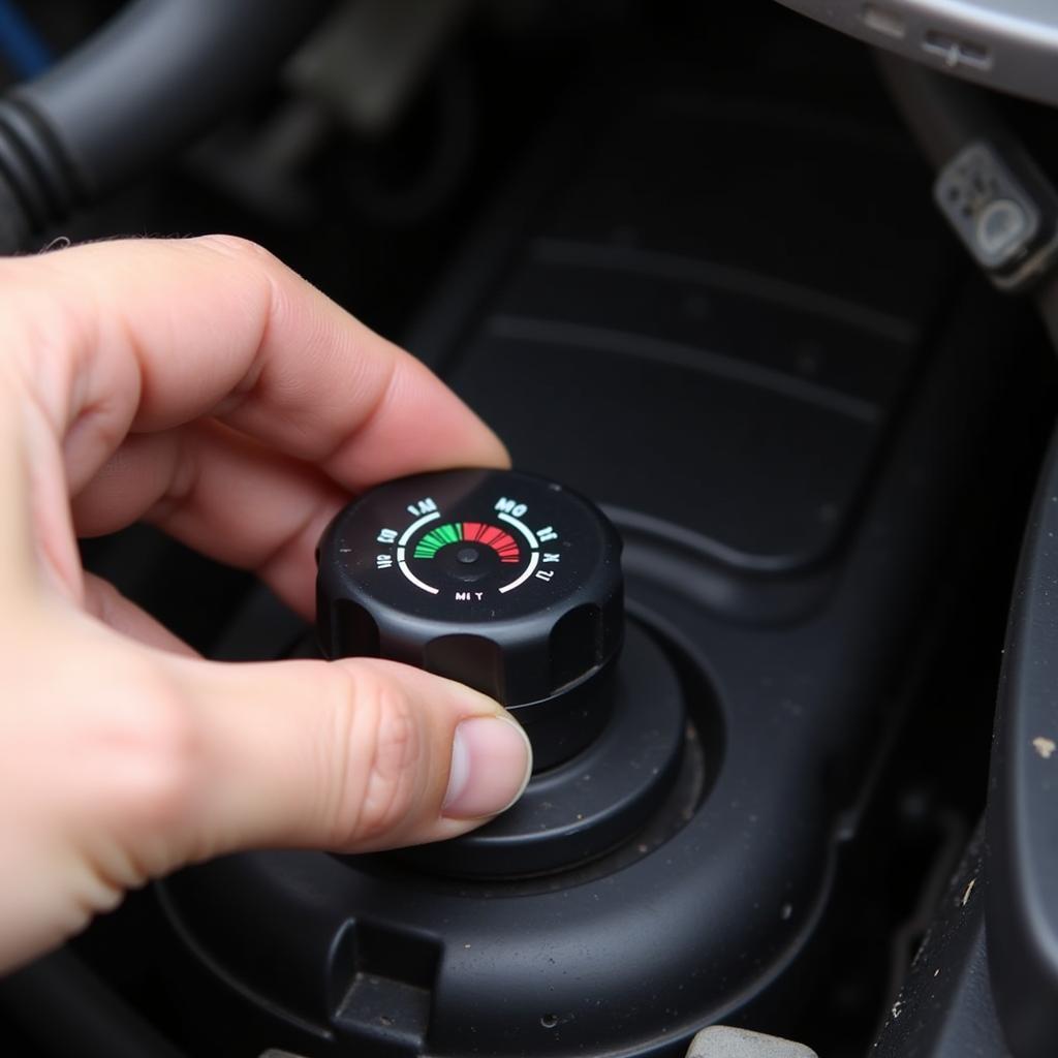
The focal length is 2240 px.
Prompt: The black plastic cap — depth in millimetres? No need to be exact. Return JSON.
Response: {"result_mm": 293}

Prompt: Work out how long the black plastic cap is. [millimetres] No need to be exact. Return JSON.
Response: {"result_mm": 40}

